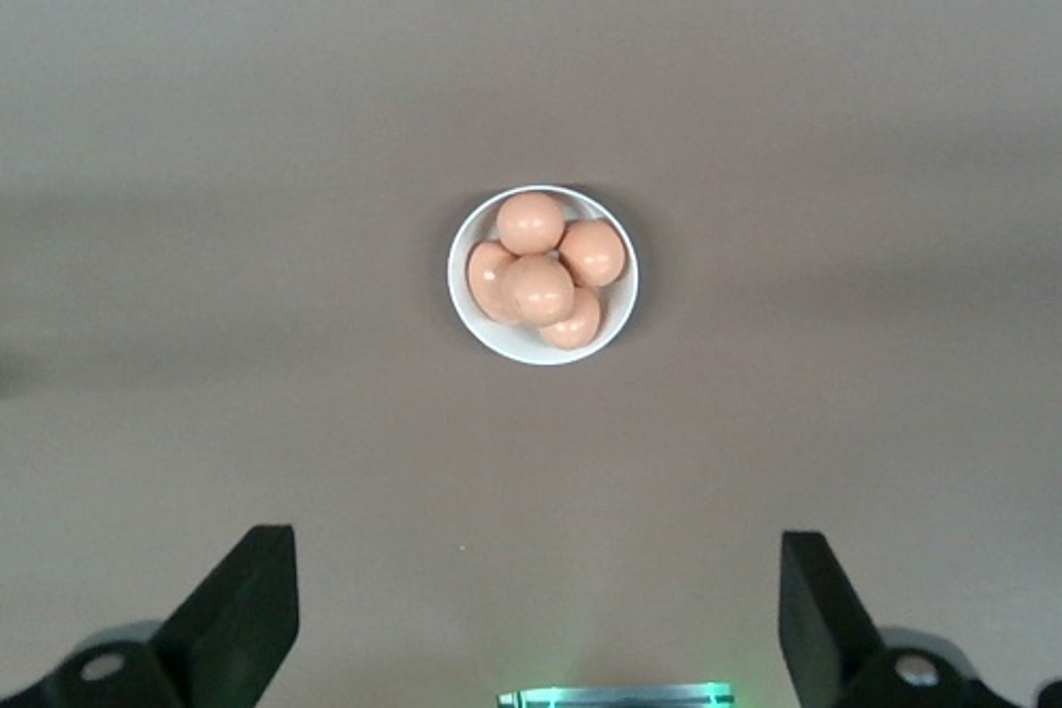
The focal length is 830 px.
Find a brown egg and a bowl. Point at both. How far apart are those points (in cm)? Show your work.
Brown egg: at (591, 250), depth: about 51.2 cm
Bowl: at (517, 342), depth: about 54.6 cm
Difference in the image plane: about 7.8 cm
Depth difference = 54.6 - 51.2 = 3.4 cm
Straight-line distance = sqrt(difference in the image plane^2 + depth difference^2) = sqrt(7.8^2 + 3.4^2) = 8.5 cm
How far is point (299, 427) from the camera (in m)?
0.611
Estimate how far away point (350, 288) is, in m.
0.575
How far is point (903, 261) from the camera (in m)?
0.563
